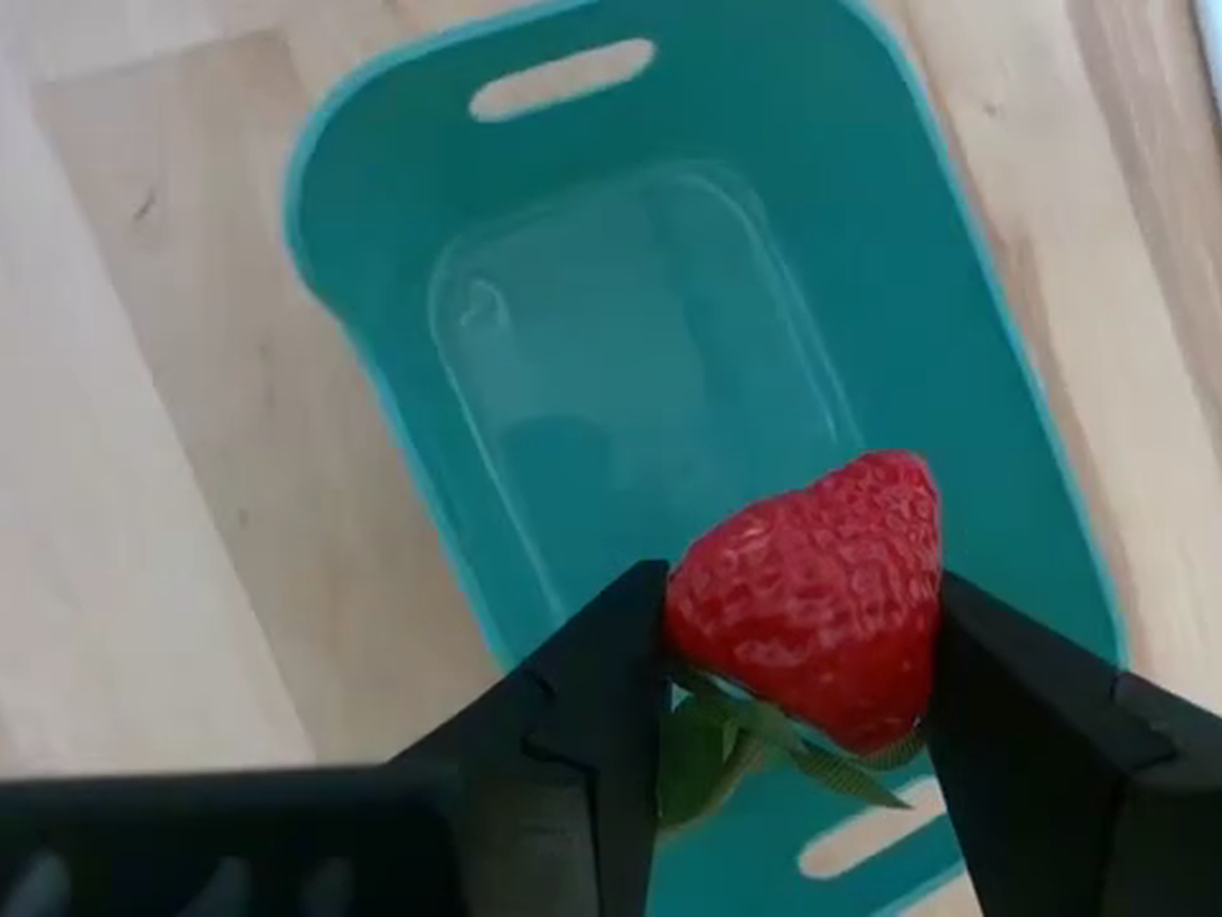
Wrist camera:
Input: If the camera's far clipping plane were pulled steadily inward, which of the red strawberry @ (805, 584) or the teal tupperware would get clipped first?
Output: the teal tupperware
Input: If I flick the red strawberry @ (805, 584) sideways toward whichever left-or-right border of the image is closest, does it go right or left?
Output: right
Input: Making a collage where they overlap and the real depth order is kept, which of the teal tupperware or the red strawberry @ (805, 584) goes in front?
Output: the red strawberry
